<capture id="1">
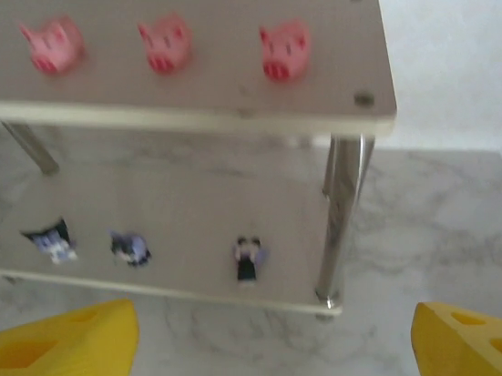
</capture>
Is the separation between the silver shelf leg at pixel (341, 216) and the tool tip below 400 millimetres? Yes.
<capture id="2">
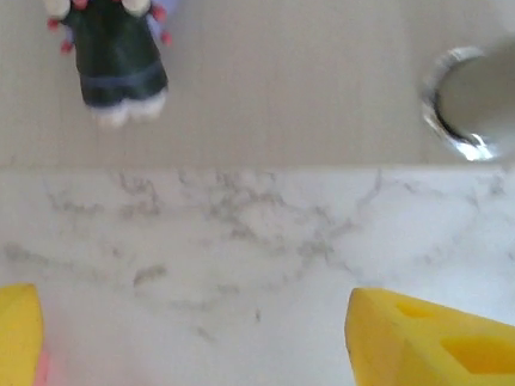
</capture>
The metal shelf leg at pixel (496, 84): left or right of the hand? Right.
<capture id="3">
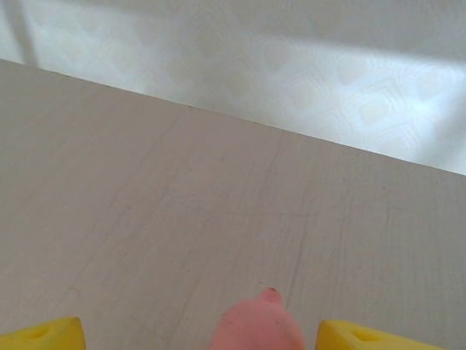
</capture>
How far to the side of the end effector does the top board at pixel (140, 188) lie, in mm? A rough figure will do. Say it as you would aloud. Left: thirty millimetres.
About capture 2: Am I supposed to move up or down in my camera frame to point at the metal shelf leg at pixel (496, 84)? Up.
